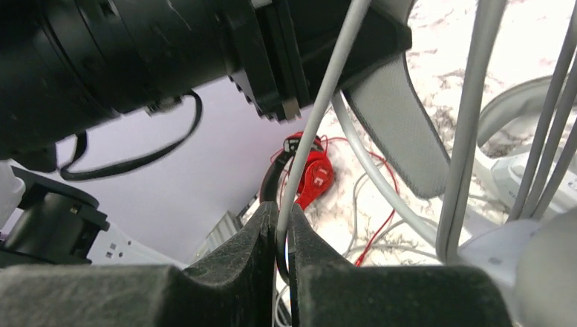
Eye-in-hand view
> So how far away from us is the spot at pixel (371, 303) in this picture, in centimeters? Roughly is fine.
Roughly 3 centimeters from the viewpoint.
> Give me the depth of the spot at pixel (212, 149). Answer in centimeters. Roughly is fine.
Somewhere near 76 centimeters.
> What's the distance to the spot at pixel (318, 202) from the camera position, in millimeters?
Depth: 633 millimeters.
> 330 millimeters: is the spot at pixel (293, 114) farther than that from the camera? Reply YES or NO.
NO
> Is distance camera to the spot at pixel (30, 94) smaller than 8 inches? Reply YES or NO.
YES
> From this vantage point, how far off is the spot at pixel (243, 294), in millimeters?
Around 66 millimeters.
